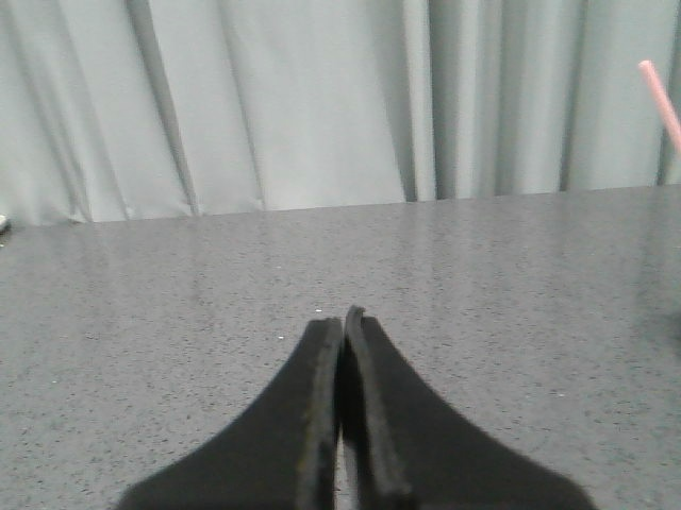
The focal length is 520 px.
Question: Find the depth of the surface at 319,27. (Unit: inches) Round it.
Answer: It's about 25 in away.

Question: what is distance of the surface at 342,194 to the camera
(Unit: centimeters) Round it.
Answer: About 72 cm.

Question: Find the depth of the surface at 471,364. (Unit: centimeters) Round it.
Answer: Roughly 38 cm from the viewpoint.

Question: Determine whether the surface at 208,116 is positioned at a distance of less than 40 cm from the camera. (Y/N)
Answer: N

